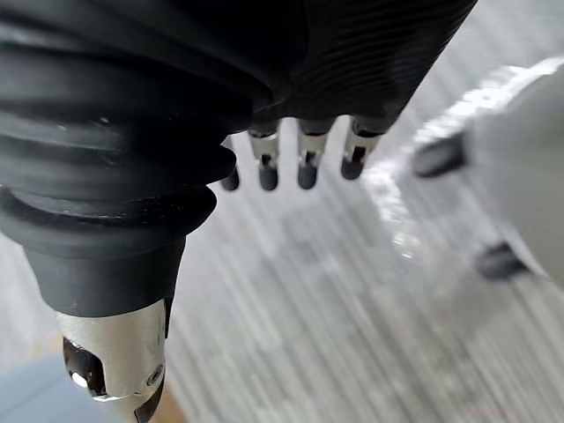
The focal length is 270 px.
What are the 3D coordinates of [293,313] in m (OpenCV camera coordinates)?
(0.047, 0.239, 0.710)

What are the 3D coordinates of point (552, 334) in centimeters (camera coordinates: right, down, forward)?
(50.0, 20.2, 47.9)

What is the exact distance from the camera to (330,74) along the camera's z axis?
82 millimetres

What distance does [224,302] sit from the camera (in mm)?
825

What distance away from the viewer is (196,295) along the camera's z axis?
88.2cm

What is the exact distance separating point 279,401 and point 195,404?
1.184 feet

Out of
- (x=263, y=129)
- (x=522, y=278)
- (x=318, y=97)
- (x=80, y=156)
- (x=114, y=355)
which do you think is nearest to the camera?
(x=80, y=156)

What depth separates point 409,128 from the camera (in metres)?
0.526

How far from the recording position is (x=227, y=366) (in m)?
0.865

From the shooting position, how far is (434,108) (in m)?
0.503

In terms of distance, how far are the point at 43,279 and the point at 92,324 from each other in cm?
1.5

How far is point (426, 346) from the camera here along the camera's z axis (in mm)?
574

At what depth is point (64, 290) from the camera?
60mm

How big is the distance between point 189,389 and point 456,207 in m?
1.031

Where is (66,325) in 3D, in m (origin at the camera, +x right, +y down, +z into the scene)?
(-0.051, 0.025, 0.065)

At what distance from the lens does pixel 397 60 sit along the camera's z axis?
0.268ft

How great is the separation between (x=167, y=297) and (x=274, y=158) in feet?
0.412

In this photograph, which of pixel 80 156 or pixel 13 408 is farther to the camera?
pixel 13 408

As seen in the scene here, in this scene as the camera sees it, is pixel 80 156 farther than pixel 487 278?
No

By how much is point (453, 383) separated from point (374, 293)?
236mm

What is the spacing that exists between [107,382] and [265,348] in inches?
30.43

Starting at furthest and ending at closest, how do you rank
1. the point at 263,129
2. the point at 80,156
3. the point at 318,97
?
the point at 263,129
the point at 318,97
the point at 80,156

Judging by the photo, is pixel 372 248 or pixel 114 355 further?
pixel 372 248
